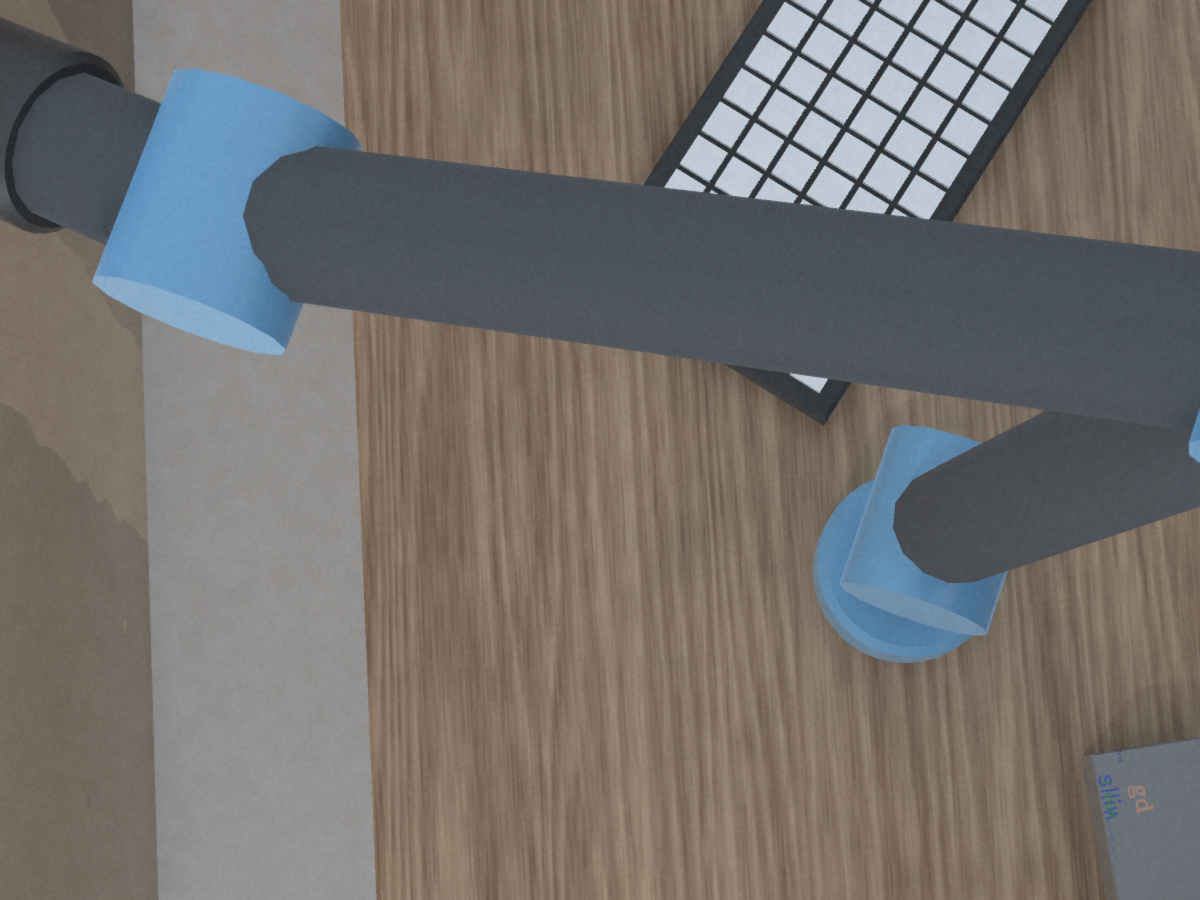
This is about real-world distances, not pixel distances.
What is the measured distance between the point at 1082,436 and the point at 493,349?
0.487m

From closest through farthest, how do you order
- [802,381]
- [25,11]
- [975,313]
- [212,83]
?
1. [975,313]
2. [212,83]
3. [802,381]
4. [25,11]

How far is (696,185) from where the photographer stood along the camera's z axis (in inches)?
54.54

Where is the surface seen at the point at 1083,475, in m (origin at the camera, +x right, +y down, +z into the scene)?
(0.154, 0.008, 0.954)

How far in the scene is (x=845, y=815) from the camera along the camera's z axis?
53.32 inches

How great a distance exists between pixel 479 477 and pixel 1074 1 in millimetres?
357

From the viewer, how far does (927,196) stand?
1385 mm

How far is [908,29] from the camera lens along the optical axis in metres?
1.402

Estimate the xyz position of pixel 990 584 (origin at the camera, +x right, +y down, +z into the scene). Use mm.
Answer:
(158, 55, 1217)

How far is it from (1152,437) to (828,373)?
10.7 centimetres

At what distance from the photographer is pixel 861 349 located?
82.7cm

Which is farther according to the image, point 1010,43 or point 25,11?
point 25,11

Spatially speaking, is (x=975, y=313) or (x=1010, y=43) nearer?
(x=975, y=313)

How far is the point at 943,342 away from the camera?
814 millimetres

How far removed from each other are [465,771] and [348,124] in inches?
12.10

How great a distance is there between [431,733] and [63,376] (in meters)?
0.598

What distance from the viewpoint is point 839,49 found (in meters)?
1.397

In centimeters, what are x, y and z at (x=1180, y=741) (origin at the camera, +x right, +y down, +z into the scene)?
(25.8, 12.9, 133.3)

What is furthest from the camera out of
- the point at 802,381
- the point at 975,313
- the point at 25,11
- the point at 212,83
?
the point at 25,11

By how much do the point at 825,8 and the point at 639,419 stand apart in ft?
0.696

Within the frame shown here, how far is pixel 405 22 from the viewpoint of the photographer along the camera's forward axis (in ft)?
4.642

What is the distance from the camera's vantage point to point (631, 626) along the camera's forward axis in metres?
1.368

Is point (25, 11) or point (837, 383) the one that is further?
point (25, 11)
